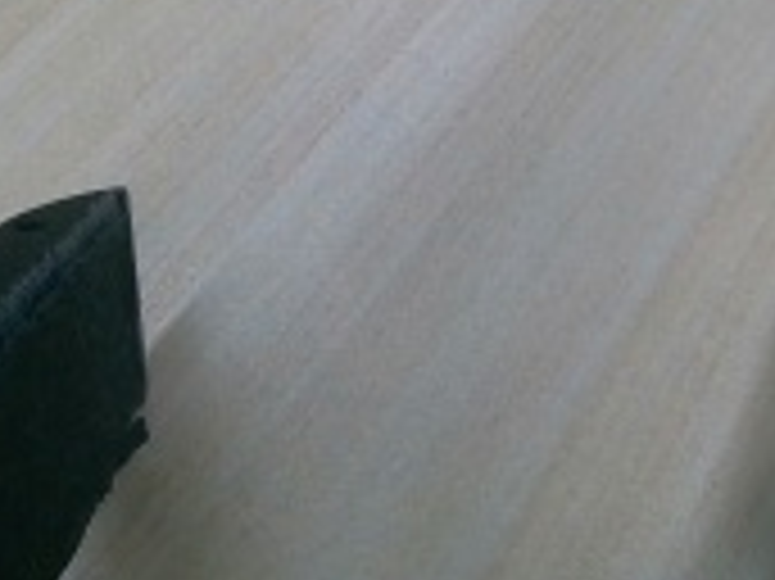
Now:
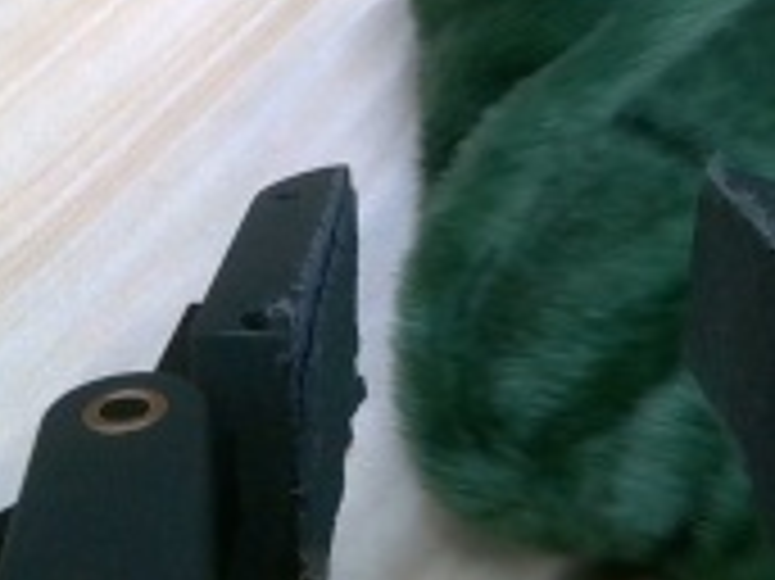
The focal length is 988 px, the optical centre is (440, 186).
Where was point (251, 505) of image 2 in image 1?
on the gripper
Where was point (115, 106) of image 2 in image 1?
out of view
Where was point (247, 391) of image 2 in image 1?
on the gripper
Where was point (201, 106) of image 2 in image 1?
out of view
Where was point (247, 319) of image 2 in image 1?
on the gripper
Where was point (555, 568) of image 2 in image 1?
out of view
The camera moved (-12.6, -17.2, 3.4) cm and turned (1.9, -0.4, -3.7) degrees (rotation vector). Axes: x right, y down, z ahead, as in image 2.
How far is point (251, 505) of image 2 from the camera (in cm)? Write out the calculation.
Same point in image 1: it moves with the camera, so can't triangulate
Estimated depth ≈ 7.5 cm
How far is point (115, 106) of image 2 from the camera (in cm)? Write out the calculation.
Same point in image 1: out of view, so can't triangulate
Estimated depth ≈ 18.5 cm
